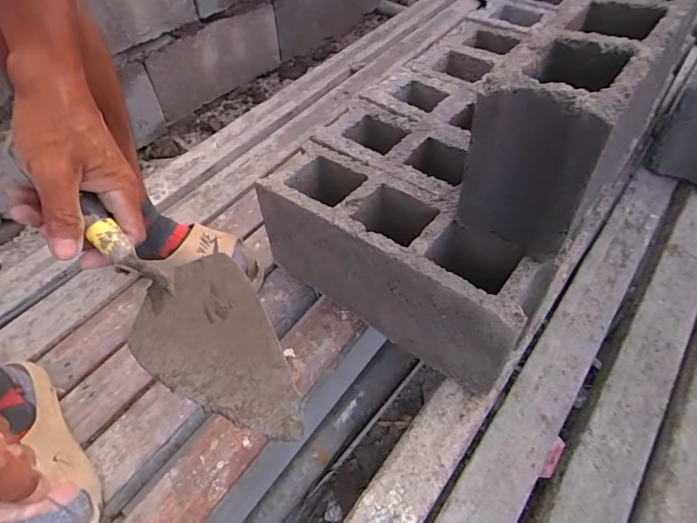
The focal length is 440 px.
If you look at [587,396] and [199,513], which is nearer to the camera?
[199,513]

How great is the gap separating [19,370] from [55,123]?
1.467 feet

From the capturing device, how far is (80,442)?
0.56 meters

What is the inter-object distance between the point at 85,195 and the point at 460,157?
0.47 metres

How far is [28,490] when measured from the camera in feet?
1.02

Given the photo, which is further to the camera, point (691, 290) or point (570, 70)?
point (691, 290)

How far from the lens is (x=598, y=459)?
551 mm

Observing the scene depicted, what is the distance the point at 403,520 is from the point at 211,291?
35.8cm

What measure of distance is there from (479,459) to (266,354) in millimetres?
357

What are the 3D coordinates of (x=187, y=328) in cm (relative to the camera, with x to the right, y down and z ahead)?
(-13.2, 5.5, 35.9)

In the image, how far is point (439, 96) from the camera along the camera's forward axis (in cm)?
72.4

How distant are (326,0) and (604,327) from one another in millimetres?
1114

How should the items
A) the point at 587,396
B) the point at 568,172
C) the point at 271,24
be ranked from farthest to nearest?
the point at 271,24, the point at 587,396, the point at 568,172

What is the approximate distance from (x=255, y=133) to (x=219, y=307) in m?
0.68

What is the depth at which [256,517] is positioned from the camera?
606 mm

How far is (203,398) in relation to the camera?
338 mm

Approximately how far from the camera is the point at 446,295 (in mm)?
490

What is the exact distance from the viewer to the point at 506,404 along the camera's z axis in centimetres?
59.1

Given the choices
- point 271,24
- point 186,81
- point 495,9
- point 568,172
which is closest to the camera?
point 568,172

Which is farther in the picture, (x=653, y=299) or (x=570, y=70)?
(x=653, y=299)

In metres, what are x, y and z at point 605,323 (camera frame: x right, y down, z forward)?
(0.400, 0.097, 0.680)

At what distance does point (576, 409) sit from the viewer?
59.1cm

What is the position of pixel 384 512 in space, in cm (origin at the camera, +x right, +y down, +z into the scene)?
(4.3, 29.5, 51.2)
